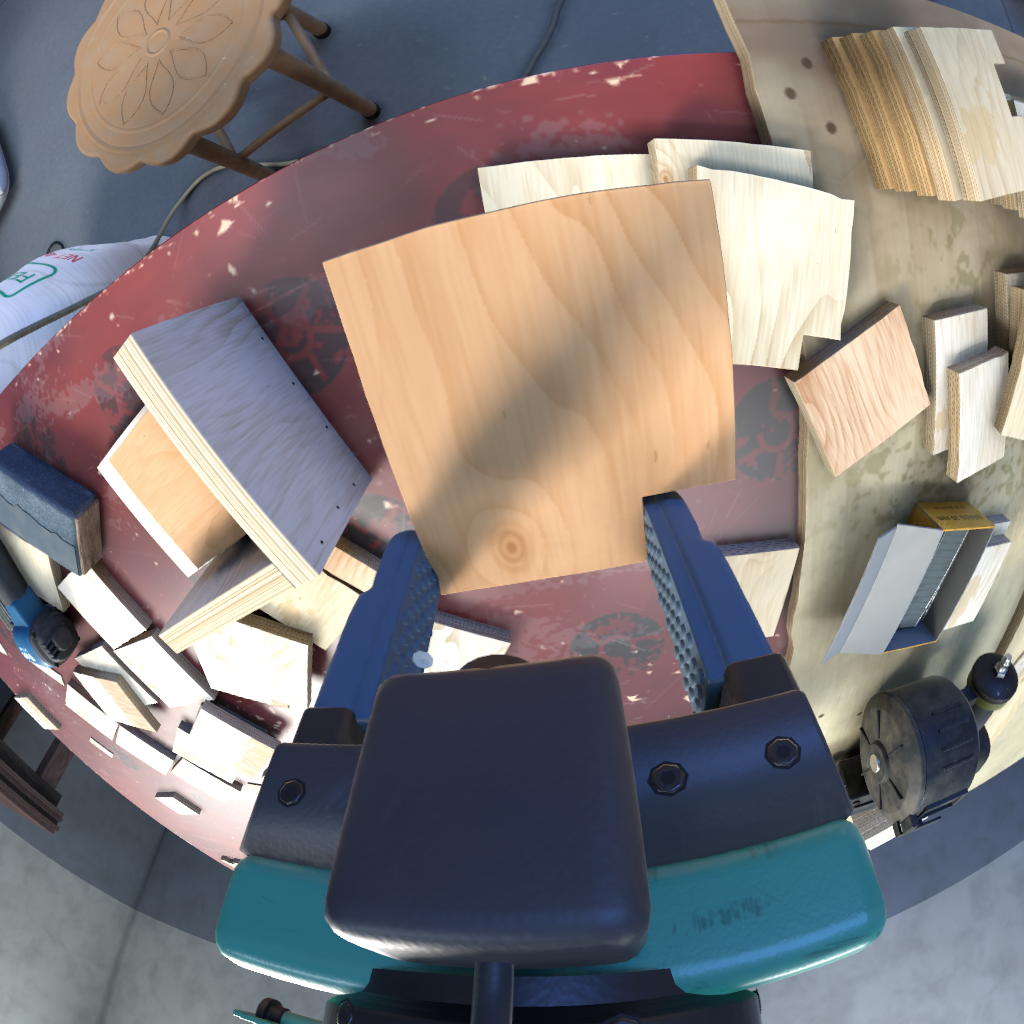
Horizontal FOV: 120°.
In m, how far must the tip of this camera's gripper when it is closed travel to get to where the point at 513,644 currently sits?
0.225

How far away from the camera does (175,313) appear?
215 mm

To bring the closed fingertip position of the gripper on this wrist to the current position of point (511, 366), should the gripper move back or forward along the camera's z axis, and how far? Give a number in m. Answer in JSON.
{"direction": "back", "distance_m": 0.031}

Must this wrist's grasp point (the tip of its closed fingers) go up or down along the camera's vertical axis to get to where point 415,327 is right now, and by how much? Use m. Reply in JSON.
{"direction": "up", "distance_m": 0.044}

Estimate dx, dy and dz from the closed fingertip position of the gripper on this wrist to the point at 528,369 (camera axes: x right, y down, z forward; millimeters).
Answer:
(-3, -36, -31)

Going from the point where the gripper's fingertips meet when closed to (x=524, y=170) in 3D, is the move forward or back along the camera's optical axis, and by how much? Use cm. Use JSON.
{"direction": "forward", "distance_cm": 4.7}

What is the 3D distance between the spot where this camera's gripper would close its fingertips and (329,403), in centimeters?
17.0

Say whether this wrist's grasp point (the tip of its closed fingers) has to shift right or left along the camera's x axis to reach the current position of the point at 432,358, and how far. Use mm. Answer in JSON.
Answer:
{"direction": "left", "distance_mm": 23}

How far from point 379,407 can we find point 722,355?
74mm

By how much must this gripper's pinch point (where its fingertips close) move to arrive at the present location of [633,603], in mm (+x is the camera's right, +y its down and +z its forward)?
(74, 54, 186)

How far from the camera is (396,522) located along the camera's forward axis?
284 millimetres

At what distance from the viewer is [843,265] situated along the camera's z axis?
16.5 centimetres

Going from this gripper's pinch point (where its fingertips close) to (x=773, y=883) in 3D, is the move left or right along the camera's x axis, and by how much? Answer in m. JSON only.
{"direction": "right", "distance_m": 0.020}

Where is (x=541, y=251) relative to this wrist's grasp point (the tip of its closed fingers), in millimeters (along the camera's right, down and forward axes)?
(-1, -57, -44)

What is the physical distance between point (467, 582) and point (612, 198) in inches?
3.79

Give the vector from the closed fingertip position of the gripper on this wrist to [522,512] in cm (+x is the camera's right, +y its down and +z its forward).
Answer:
(-0.4, -0.7, -1.3)

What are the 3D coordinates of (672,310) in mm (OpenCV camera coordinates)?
(32, -40, 89)

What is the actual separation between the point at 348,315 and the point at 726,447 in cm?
8.7

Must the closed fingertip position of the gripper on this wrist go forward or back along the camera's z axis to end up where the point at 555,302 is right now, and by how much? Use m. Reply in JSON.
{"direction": "back", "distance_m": 0.038}

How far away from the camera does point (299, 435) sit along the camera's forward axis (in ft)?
0.724
